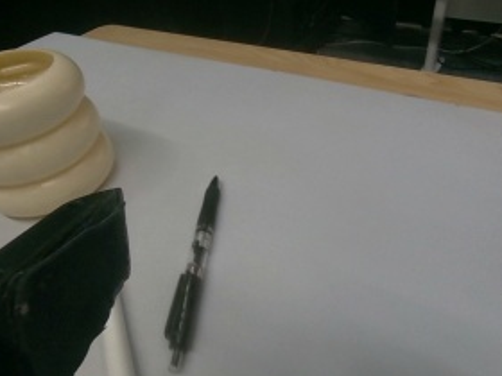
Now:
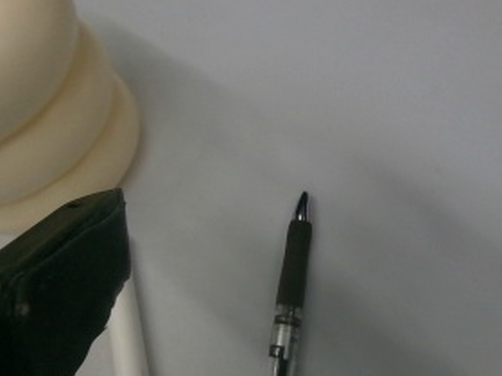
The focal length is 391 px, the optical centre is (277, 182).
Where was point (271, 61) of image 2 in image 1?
[197, 125]
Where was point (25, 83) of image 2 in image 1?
[58, 106]
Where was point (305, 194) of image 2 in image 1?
[216, 177]
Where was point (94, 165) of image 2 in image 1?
[85, 169]
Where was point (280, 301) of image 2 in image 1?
[199, 225]
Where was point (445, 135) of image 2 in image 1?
[300, 144]
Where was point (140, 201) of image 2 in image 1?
hidden
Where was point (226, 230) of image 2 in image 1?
[168, 204]
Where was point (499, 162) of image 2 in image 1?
[331, 152]
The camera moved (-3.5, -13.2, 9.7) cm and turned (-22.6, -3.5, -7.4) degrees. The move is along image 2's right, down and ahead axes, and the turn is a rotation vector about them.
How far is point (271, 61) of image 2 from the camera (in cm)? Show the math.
Same point in image 1: (197, 125)
Lens distortion: small
Corrected for the turn = (197, 125) rotated by (22.6, 3.5, 7.4) degrees = (231, -60)
Disparity in y = -60 - 61 = -121 px
Pixels from centre = -60 - 182 = -242 px
Depth = (focal length * move down - pixels from centre * move ahead) / disparity = (391 * (-13.2) - (-242) * 9.7) / (-121) = (-5161.2 - (-2347.4)) / (-121) = -2813.8 / (-121) = 23.3 cm
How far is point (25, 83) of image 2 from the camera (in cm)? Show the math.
Same point in image 1: (58, 106)
Lens distortion: small
Corrected for the turn = (58, 106) rotated by (22.6, 3.5, 7.4) degrees = (75, -104)
Disparity in y = -104 - 83 = -187 px
Pixels from centre = -104 - 182 = -286 px
Depth = (focal length * move down - pixels from centre * move ahead) / disparity = (391 * (-13.2) - (-286) * 9.7) / (-187) = (-5161.2 - (-2774.2)) / (-187) = -2387 / (-187) = 12.8 cm
